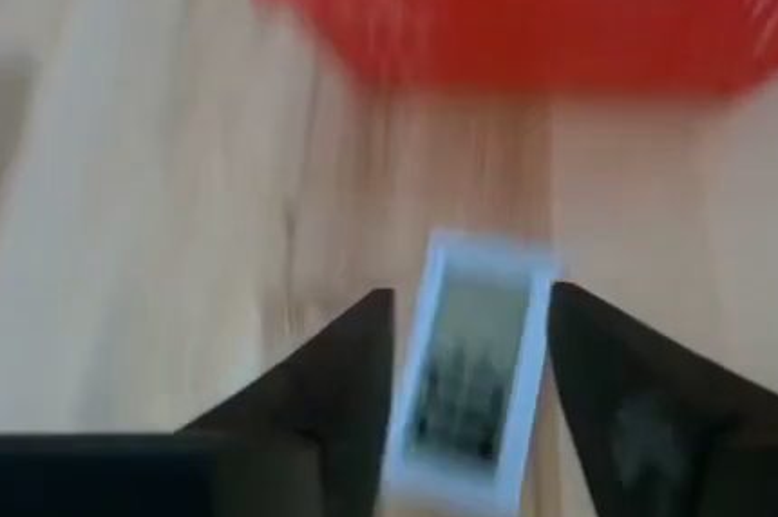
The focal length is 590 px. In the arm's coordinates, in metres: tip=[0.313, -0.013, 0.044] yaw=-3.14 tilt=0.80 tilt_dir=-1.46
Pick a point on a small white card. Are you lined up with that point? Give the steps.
Small white card: pixel (469, 371)
Where the gripper would land if lowered vertically: (482, 351)
Error right in the picture: about -0.004 m
Error up in the picture: about -0.004 m
Picture right, in the arm's axes = (cos(yaw), sin(yaw)) = (cos(-3.14), sin(-3.14)) = (-1.000, -0.002)
Picture up, in the arm's axes = (-sin(yaw), cos(yaw)) = (0.002, -1.000)
Move = error right * picture right + error up * picture up = -0.004 * (-1.000, -0.002) + (-0.004) * (0.002, -1.000) = (0.004, 0.004) m
New position = tip + move = (0.313, -0.013) + (0.004, 0.004) = (0.317, -0.009) m
Length of the move = sqrt(0.004^2 + 0.004^2) = 0.006 m
Lined up (within 0.02 m)? 0.006 < 0.02, so yes
